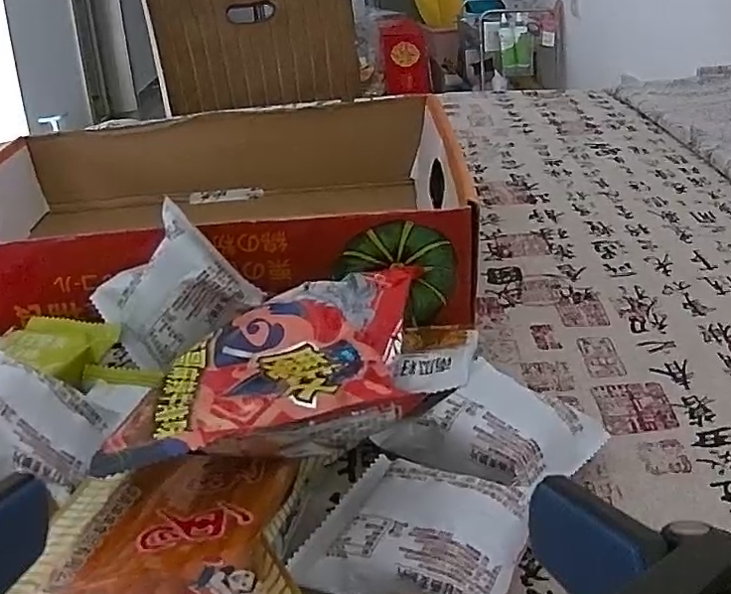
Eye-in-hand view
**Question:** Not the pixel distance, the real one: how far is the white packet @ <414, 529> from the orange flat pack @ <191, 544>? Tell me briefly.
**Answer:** 7 centimeters

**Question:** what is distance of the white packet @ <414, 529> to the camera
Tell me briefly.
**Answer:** Estimated at 22 centimeters.

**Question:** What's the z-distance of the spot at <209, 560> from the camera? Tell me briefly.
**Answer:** I'd estimate 19 centimeters.

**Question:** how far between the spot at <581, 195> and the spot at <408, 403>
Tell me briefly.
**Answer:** My estimate is 36 centimeters.

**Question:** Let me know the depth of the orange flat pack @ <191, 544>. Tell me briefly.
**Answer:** Depth: 20 centimeters.

